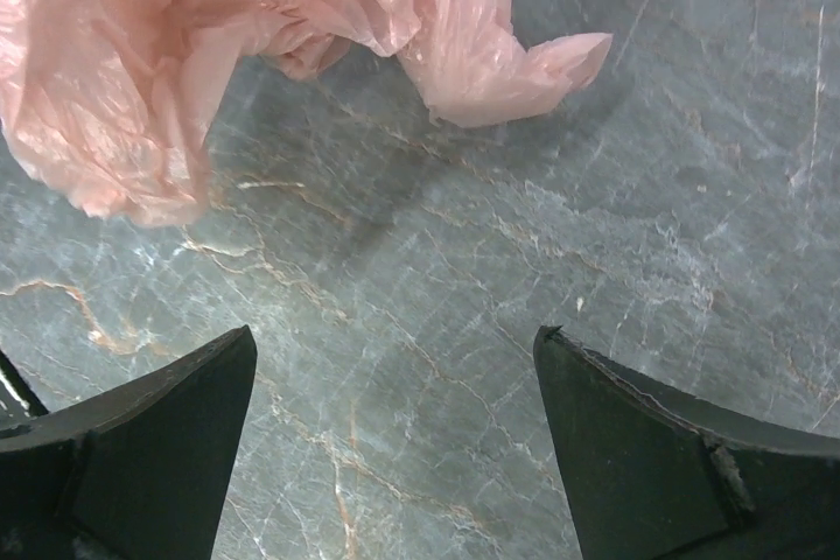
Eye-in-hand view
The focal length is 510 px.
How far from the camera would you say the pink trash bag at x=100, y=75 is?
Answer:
Its depth is about 6 in.
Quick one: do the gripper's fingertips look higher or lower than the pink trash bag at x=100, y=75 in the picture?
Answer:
In the picture, the gripper's fingertips appear lower than the pink trash bag at x=100, y=75.
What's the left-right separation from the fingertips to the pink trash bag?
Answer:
That's 3 in to the left.
